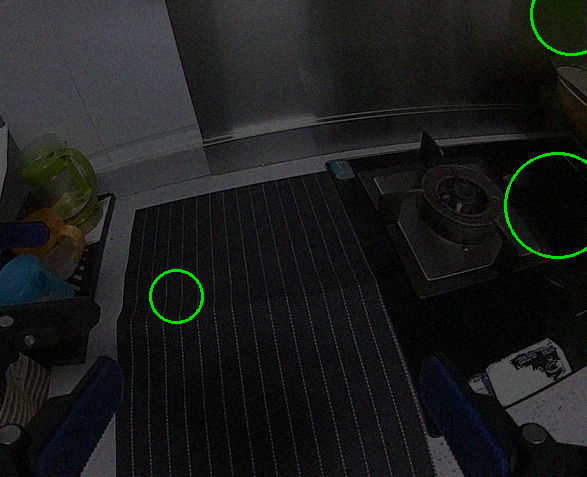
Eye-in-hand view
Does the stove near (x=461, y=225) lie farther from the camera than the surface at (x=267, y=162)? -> No
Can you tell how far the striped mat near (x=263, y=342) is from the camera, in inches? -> 14.4 inches
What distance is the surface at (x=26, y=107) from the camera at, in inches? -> 16.0 inches
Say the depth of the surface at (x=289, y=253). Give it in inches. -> 17.5 inches
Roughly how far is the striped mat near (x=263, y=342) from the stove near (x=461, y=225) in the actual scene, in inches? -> 10.6 inches
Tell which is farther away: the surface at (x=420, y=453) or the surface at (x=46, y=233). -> The surface at (x=420, y=453)
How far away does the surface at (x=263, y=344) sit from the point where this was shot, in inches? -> 14.3 inches
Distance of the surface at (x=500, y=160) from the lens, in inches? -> 21.5 inches
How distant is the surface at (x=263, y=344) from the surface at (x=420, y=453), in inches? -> 7.7 inches
